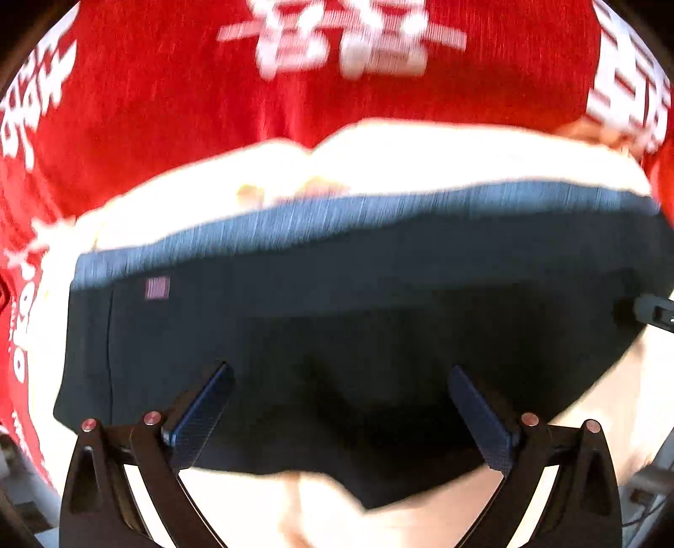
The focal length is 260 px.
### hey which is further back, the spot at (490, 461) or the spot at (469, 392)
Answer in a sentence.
Comparing how far the spot at (490, 461) and the spot at (469, 392) are from the camera, the farther is the spot at (469, 392).

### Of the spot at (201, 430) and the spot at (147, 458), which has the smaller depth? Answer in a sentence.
Weighing the spot at (201, 430) against the spot at (147, 458) for camera distance, the nearer is the spot at (147, 458).

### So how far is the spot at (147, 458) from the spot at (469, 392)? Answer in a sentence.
The 3D distance between the spot at (147, 458) and the spot at (469, 392) comes to 11.2 cm.

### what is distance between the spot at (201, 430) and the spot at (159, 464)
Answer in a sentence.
The direct distance between the spot at (201, 430) and the spot at (159, 464) works out to 3.1 cm.

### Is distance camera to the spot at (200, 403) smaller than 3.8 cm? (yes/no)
no

